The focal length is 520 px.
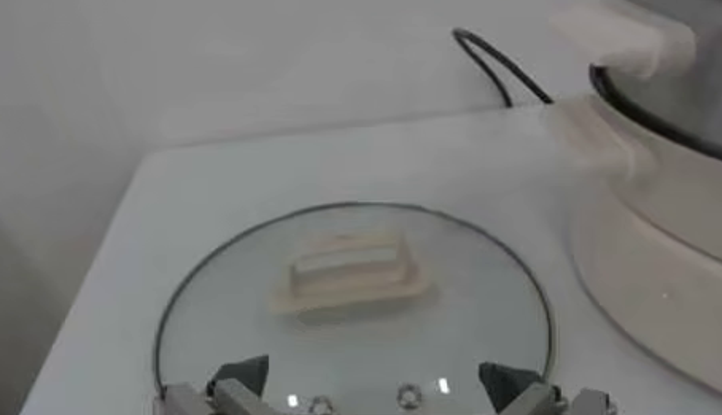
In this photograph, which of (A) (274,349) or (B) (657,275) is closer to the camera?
(B) (657,275)

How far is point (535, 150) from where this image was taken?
1.806 ft

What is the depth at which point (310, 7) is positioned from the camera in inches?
21.89

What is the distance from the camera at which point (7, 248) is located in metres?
0.65

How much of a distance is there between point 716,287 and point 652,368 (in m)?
0.07

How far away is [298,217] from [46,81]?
32.6 centimetres

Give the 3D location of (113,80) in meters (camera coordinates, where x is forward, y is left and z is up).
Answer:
(0.566, 0.268, 0.137)

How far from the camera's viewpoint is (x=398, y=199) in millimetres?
489

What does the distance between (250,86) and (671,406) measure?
1.605 feet

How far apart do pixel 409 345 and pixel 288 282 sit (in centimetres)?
9.0

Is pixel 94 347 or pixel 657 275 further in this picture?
pixel 94 347

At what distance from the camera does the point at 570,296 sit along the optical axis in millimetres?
372

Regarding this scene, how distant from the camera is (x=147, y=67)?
565 mm

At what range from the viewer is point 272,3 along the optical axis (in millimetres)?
550

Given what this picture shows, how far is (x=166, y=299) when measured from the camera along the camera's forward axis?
397mm

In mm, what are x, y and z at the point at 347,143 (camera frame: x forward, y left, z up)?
(588, 16, 69)

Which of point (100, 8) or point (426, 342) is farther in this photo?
point (100, 8)

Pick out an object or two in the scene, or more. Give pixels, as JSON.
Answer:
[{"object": "flat glass lid", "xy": [353, 315]}]
